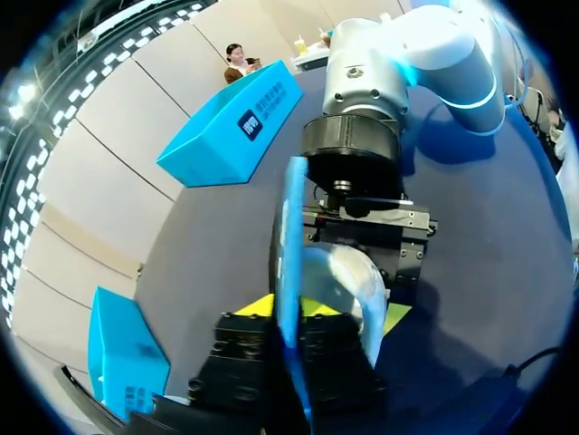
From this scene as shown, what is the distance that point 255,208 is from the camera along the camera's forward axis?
0.328 metres

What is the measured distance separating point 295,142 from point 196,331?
15.85 inches

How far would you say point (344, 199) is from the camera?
0.508 ft

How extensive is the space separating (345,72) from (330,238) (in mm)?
190

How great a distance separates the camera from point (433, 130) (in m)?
0.223

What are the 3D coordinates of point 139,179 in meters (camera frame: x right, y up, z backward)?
(-1.486, 0.421, -1.462)

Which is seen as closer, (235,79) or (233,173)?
(233,173)

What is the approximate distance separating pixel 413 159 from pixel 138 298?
0.723 m

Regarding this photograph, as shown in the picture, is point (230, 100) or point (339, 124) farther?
point (230, 100)

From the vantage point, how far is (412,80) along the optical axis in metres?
0.140

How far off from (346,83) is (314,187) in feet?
0.557

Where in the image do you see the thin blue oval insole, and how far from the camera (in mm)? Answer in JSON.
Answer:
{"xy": [291, 236], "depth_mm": 86}

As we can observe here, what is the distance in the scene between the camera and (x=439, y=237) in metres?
0.163

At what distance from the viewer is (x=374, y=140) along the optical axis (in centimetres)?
8.9

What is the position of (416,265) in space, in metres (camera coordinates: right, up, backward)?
(0.098, -0.033, -0.120)

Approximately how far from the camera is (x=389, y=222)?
0.426 ft

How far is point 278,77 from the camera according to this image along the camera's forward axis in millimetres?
401

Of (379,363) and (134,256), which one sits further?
(134,256)
